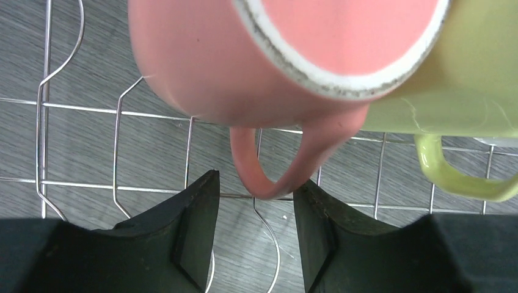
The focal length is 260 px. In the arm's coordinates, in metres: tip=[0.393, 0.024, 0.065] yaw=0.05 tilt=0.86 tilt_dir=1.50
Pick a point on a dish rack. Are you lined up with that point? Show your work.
Dish rack: at (42, 103)
Going straight down, the gripper lands at: (254, 179)
Gap right in the image ≈ -0.138 m
Gap up in the image ≈ 0.046 m
Image right, in the arm's axes = (cos(yaw), sin(yaw)) = (cos(0.05), sin(0.05)) = (0.999, 0.050)
Image up, in the arm's axes = (-sin(yaw), cos(yaw)) = (-0.050, 0.999)
Move = gap right × image right + gap up × image up = -0.138 × (0.999, 0.050) + 0.046 × (-0.050, 0.999) = (-0.140, 0.039) m
New position = tip + move = (0.393, 0.024) + (-0.140, 0.039) = (0.253, 0.063) m
Distance to move = √((-0.140)² + 0.039²) = 0.145 m
Lined up (within 0.02 m)? 0.145 ≥ 0.02, so no
